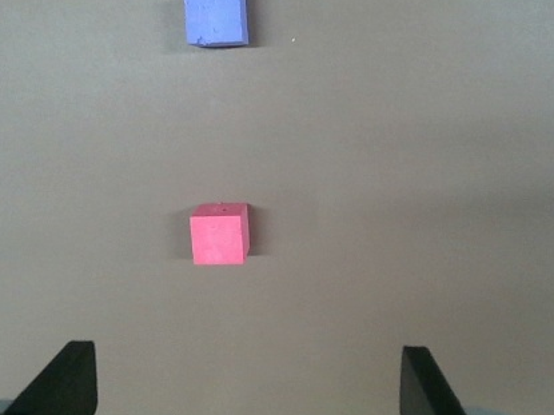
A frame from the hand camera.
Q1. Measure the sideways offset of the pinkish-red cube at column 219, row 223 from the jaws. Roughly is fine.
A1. To be in line with the pinkish-red cube at column 219, row 223, the fingertips should slide 6 cm left.

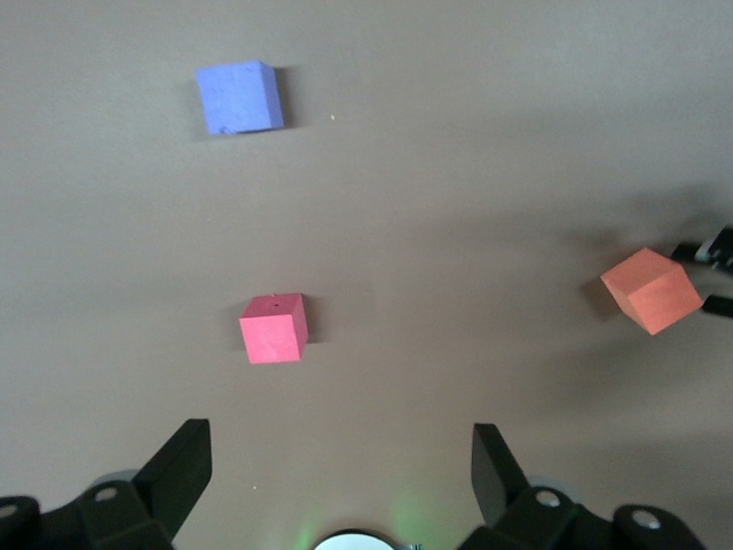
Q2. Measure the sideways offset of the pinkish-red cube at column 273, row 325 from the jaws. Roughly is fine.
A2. To be in line with the pinkish-red cube at column 273, row 325, the fingertips should slide 10 cm left.

